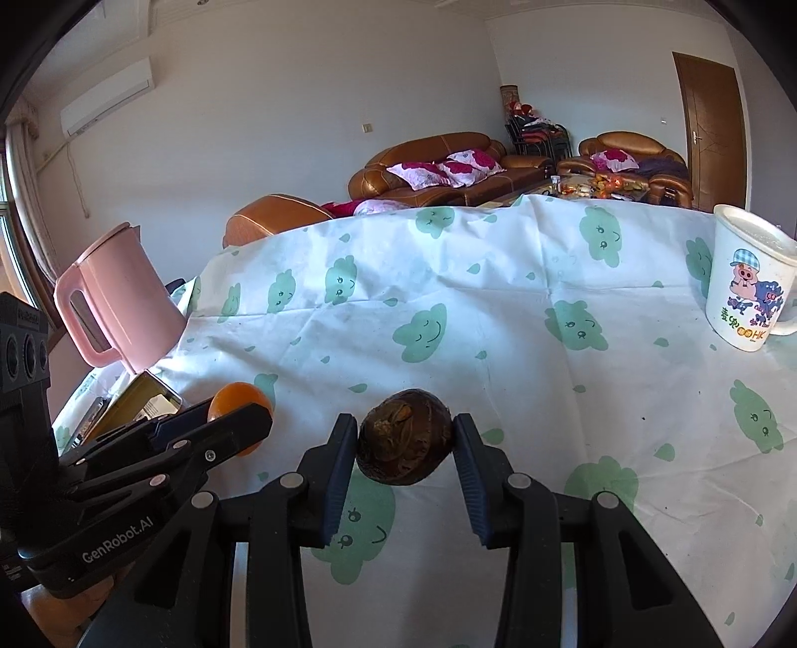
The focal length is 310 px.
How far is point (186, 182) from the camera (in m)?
1.618
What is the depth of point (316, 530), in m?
0.062
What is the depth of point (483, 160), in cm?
254.5
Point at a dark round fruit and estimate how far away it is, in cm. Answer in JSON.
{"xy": [405, 437], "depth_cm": 10.5}
